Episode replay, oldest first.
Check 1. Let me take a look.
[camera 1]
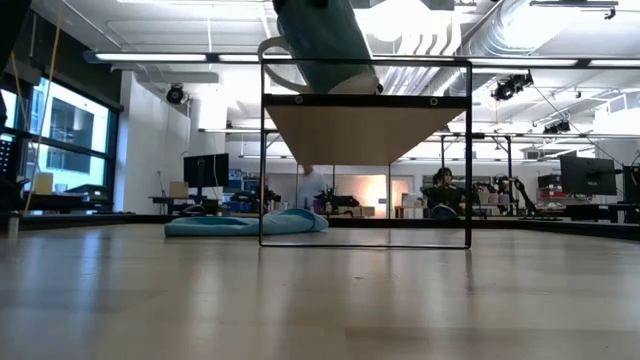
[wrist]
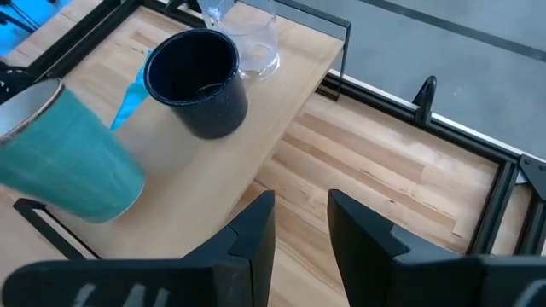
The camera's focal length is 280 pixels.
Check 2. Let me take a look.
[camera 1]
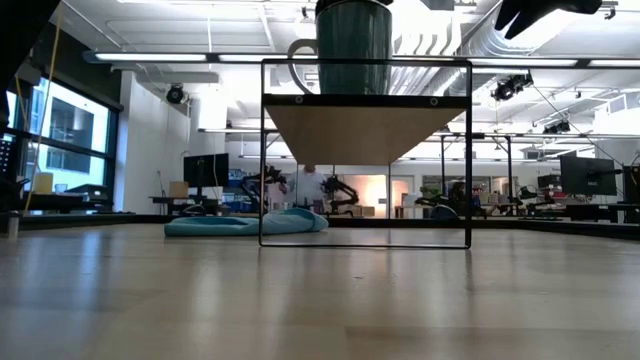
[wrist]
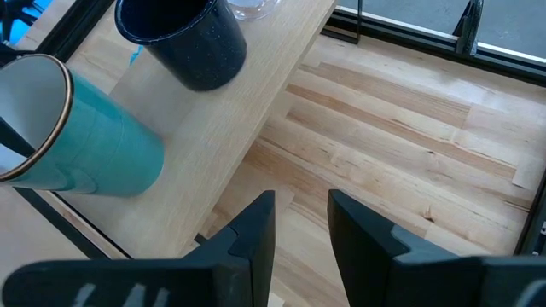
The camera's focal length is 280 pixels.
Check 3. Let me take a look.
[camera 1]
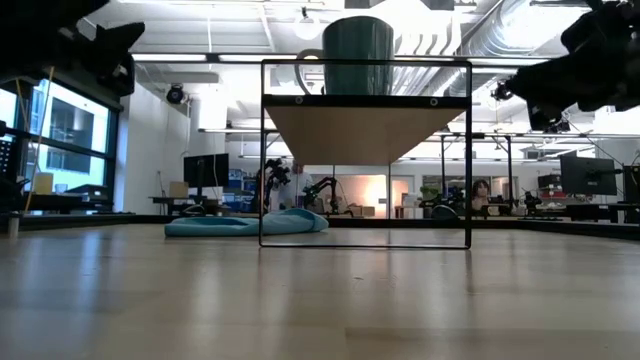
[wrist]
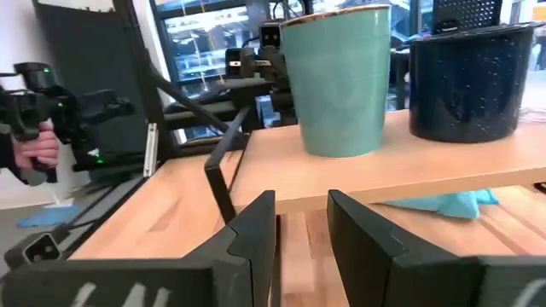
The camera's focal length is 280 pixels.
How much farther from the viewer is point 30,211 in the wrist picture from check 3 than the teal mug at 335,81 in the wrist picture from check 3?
approx. 2263 millimetres
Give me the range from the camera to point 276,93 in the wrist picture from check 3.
approx. 711 millimetres
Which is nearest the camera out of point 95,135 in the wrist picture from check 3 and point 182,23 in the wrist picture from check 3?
point 95,135 in the wrist picture from check 3
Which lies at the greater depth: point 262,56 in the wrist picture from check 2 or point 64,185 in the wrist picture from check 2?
point 262,56 in the wrist picture from check 2
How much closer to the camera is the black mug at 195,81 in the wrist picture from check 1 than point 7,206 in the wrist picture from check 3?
2117 millimetres
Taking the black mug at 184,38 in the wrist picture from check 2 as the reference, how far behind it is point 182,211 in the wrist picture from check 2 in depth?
approx. 46 millimetres
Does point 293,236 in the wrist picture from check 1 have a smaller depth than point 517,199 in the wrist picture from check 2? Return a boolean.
false
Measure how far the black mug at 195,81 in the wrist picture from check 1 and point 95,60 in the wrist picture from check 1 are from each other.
approx. 439 millimetres
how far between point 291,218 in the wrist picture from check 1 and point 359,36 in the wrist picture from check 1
approx. 1651 millimetres
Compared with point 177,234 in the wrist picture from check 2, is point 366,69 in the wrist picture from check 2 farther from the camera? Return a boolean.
true
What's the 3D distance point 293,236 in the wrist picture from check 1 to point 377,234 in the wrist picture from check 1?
approx. 387 millimetres
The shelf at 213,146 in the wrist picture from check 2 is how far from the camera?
approx. 281 millimetres
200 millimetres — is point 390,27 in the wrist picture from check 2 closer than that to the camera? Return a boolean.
false
